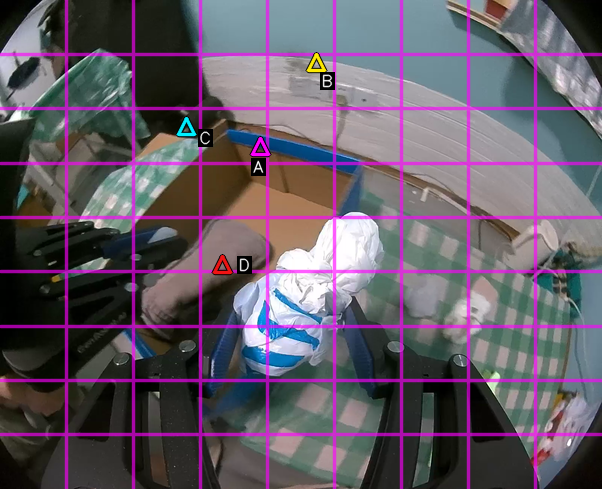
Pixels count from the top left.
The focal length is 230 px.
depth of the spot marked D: 28 cm.
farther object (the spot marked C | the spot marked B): The spot marked C.
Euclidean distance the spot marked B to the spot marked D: 75 cm.
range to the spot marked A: 32 cm.
